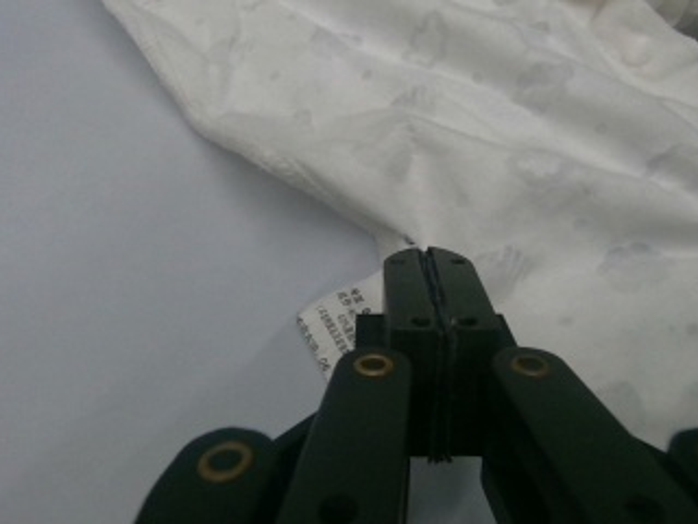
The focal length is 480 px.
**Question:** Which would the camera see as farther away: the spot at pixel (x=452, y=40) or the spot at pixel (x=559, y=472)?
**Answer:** the spot at pixel (x=452, y=40)

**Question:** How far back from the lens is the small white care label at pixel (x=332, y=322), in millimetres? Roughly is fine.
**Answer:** roughly 92 millimeters

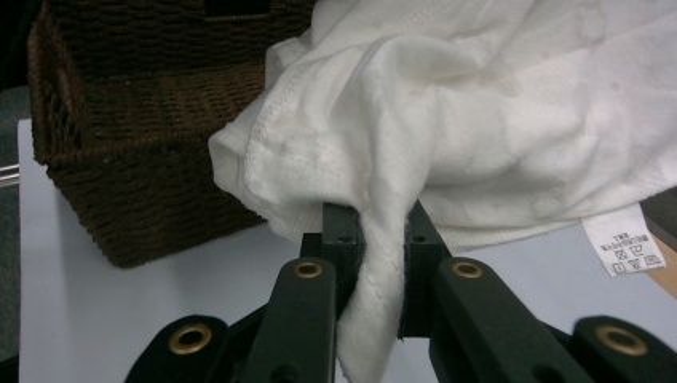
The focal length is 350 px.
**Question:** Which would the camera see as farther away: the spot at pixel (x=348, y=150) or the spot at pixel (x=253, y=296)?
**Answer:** the spot at pixel (x=253, y=296)

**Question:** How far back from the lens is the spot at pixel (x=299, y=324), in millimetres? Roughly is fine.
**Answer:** roughly 55 millimeters

